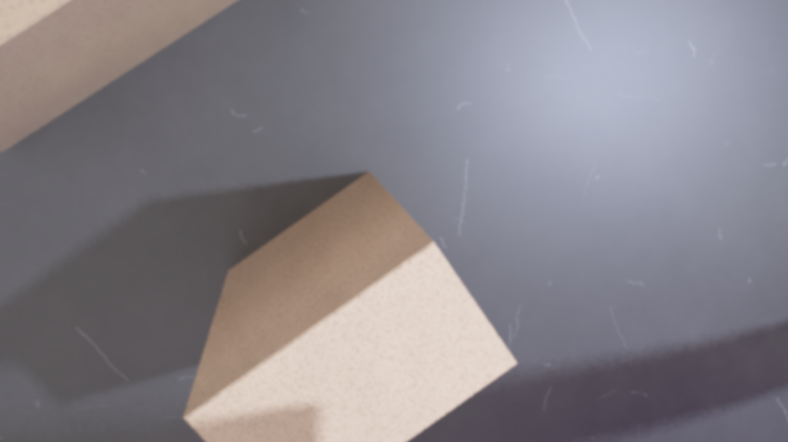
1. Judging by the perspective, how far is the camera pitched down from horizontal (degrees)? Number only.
75
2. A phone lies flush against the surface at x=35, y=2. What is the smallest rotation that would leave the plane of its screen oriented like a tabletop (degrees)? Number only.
0
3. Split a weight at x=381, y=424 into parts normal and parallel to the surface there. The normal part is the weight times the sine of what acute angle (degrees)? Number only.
90
